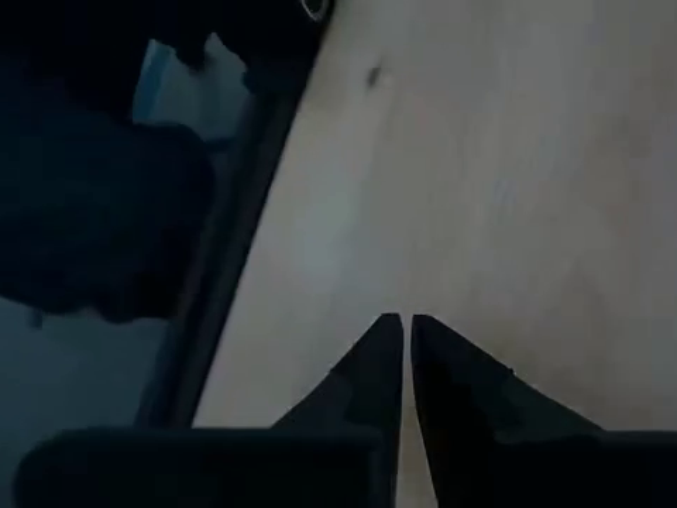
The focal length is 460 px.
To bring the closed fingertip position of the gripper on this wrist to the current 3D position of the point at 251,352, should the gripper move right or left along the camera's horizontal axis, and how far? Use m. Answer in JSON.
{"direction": "left", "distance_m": 0.045}

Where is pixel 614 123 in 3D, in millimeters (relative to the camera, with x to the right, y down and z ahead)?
(88, -41, 140)

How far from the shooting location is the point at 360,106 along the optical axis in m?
0.17

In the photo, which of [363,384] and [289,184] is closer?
[363,384]

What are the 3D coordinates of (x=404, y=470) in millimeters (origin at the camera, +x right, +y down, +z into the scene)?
(20, 65, 135)

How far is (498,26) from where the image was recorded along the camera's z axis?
6.28 inches

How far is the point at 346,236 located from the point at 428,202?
0.03 metres

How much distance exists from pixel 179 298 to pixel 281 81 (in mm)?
91

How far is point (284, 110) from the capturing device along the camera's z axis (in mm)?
176

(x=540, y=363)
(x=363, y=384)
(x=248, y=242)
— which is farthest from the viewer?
(x=248, y=242)

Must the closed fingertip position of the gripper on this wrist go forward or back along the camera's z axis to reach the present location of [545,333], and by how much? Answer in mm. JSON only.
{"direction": "forward", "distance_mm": 24}

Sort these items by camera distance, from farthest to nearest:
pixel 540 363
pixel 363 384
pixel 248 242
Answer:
pixel 248 242, pixel 540 363, pixel 363 384

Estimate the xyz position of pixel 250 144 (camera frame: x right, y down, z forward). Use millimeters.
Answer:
(-33, -42, 176)

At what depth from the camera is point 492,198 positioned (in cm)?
14.6

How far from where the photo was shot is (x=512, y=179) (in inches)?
5.74

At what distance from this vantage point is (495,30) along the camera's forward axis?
160 mm

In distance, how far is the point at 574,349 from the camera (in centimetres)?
12.9

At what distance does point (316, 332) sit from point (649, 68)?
0.452 feet

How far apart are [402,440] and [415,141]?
0.10 meters

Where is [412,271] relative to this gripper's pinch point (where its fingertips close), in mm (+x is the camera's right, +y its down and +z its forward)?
(8, -13, 40)

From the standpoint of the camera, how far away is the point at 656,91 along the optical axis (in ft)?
0.46

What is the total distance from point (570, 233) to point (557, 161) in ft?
0.08

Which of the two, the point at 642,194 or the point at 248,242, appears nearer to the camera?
the point at 642,194

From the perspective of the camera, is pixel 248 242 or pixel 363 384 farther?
pixel 248 242

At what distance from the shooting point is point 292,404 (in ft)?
0.49

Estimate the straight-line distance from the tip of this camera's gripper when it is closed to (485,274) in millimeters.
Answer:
47

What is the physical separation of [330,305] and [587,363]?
0.08 meters
